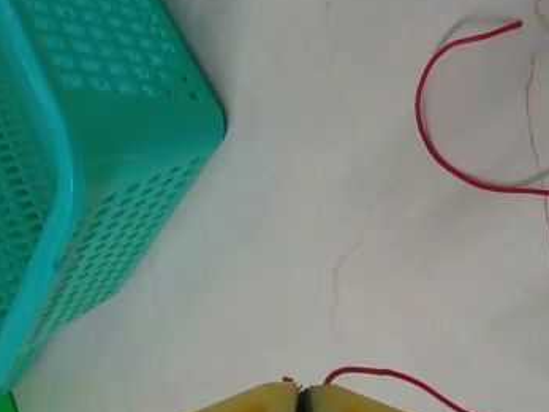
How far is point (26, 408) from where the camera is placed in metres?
0.66

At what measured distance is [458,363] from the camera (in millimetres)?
240

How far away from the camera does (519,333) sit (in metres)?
0.22

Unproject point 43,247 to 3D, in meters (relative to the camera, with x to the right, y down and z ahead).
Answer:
(-0.093, 0.017, 0.254)

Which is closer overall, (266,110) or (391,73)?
(391,73)

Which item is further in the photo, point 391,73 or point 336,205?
point 336,205

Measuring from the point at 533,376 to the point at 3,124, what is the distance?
424 millimetres

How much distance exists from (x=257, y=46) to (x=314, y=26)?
0.04 meters

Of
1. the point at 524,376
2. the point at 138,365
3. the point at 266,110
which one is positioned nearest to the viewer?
the point at 524,376

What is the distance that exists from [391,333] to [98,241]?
0.486 feet

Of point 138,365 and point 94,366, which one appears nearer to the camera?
point 138,365

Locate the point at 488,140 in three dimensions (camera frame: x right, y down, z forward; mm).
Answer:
(74, -23, 213)

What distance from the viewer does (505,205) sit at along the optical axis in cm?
21.2

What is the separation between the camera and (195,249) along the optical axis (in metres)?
0.36

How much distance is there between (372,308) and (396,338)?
1.6 centimetres

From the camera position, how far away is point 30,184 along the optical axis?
0.47 metres

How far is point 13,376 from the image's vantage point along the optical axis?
1.876 ft

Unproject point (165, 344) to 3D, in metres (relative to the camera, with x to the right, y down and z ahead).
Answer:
(-0.071, 0.090, 0.411)

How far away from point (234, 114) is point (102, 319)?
236 millimetres

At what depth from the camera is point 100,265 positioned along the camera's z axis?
13.71 inches

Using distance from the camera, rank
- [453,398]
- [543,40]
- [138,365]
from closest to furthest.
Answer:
[543,40], [453,398], [138,365]

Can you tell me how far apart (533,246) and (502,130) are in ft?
0.13

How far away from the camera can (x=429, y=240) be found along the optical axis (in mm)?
239
